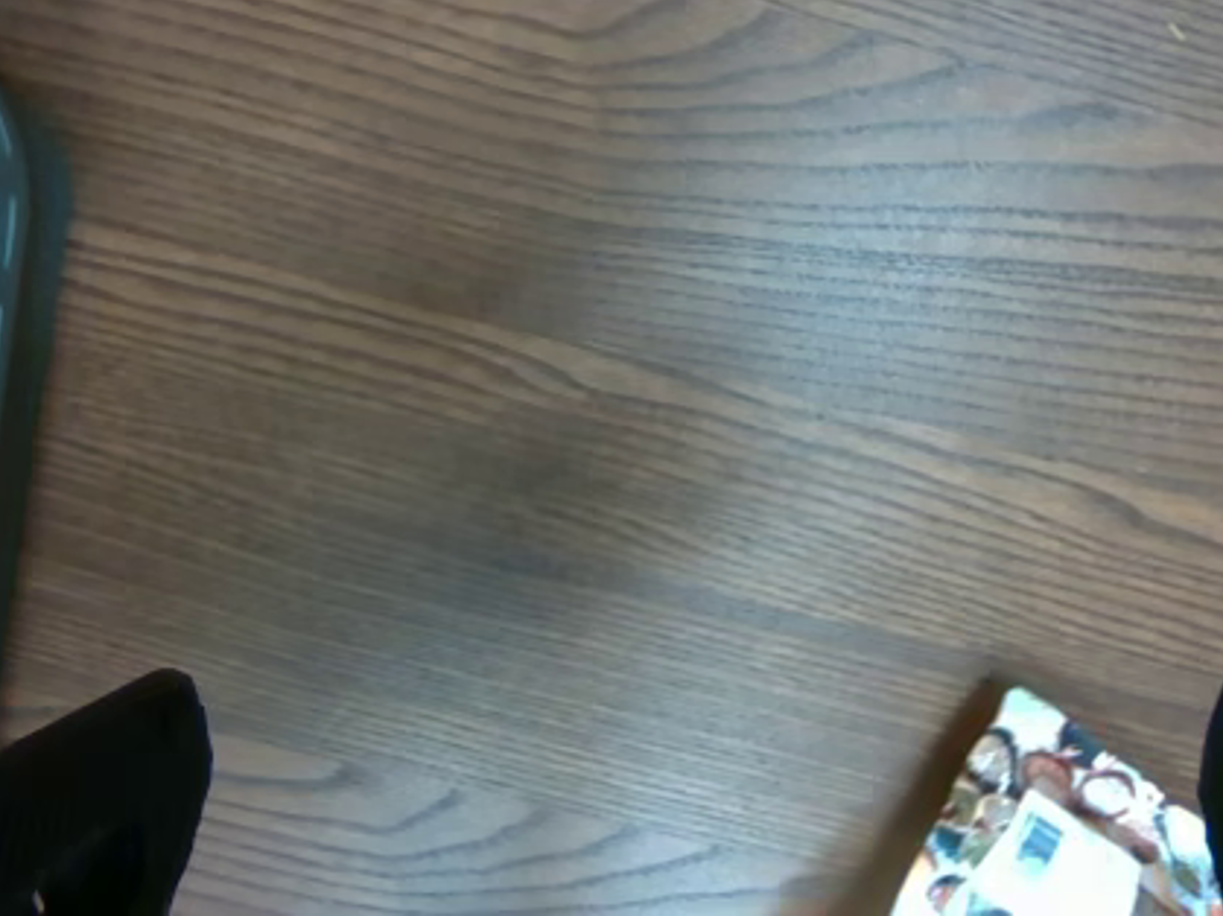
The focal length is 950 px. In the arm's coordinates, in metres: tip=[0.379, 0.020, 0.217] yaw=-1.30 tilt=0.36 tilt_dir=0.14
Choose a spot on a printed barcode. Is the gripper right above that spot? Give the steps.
Printed barcode: pixel (1040, 844)
Spot straight below the gripper: (655, 429)
Error right in the image ~ 0.140 m
Error up in the image ~ -0.152 m
Image right, in the arm's axes = (cos(yaw), sin(yaw)) = (cos(-1.30), sin(-1.30)) = (0.267, -0.964)
Image up, in the arm's axes = (-sin(yaw), cos(yaw)) = (0.964, 0.267)
Move = error right * image right + error up * image up = 0.140 * (0.267, -0.964) + (-0.152) * (0.964, 0.267) = (-0.109, -0.176) m
Goal = tip + move = (0.379, 0.020) + (-0.109, -0.176) = (0.270, -0.156) m
Length of the move = sqrt((-0.109)**2 + (-0.176)**2) = 0.207 m
Lined up (within 0.02 m)? 0.207 >= 0.02, so no
